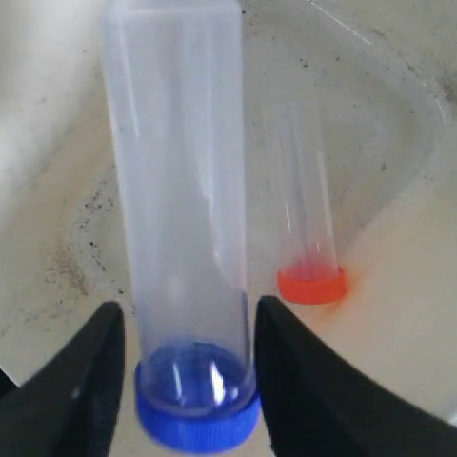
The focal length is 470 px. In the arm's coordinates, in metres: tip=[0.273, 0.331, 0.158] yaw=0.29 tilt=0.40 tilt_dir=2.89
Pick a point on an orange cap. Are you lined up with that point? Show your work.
Orange cap: at (313, 284)
Going straight down, the gripper lands at: (277, 227)
Gap right in the picture ≈ 0.023 m
Gap up in the picture ≈ -0.029 m
Picture right, in the arm's axes = (cos(yaw), sin(yaw)) = (cos(0.29), sin(0.29)) = (0.958, 0.286)
Picture up, in the arm's axes = (-sin(yaw), cos(yaw)) = (-0.286, 0.958)
Move = gap right × picture right + gap up × picture up = 0.023 × (0.958, 0.286) + (-0.029) × (-0.286, 0.958) = (0.030, -0.021) m
Target = tip + move = (0.273, 0.331) + (0.030, -0.021) = (0.303, 0.310) m
Length of the move = √(0.030² + (-0.021)²) = 0.037 m
Lined up (within 0.02 m)? 0.037 ≥ 0.02, so no
